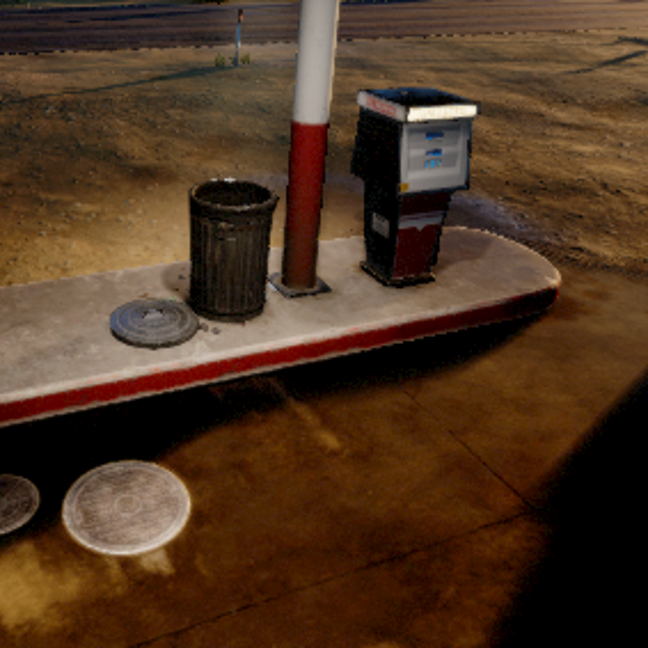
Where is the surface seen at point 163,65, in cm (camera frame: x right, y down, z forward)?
(-309, -501, 1334)

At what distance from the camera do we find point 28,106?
10.2 m

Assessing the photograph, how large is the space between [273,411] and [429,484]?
3.38 ft

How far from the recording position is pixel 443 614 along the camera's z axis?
12.4ft

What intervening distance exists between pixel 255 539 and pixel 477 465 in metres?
1.45

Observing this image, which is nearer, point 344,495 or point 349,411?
point 344,495

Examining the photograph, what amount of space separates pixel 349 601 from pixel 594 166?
8.03 metres

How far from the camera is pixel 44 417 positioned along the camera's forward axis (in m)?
4.55

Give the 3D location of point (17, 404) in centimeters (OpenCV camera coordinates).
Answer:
(-187, 48, 441)

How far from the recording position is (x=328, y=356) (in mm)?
5534

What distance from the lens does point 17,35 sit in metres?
15.1

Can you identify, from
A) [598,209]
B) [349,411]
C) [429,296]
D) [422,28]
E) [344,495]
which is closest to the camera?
[344,495]

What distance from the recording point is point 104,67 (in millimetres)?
12770

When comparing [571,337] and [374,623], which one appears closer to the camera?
[374,623]

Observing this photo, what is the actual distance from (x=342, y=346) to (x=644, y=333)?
2519 mm

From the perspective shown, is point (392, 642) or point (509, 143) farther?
point (509, 143)

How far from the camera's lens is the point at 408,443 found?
4816mm

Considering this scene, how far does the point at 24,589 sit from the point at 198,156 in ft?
21.1

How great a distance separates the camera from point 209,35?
16.4m

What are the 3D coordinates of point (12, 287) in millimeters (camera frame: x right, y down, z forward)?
(-2438, -276, 5505)

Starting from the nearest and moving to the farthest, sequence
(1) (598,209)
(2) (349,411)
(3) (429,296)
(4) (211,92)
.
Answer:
(2) (349,411) → (3) (429,296) → (1) (598,209) → (4) (211,92)

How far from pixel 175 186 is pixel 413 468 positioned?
475cm

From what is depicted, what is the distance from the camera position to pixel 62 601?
3501 mm
